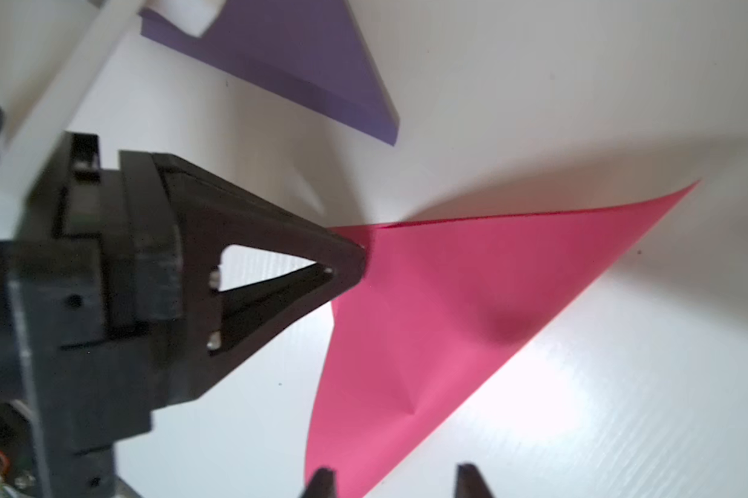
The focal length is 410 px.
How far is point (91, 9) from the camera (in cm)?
9.3
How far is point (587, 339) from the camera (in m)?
0.143
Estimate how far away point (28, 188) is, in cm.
8.9
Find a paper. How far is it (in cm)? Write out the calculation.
Pixel: (463, 287)
Edge pixels: (396, 224), (516, 352)
Size in the image = √((516 - 396)² + (352 - 224)²) = 175 px
Real size ≈ 6.4 cm
Distance = focal length · real size / size in the image = 410 · 6.4 / 175 = 15.0 cm
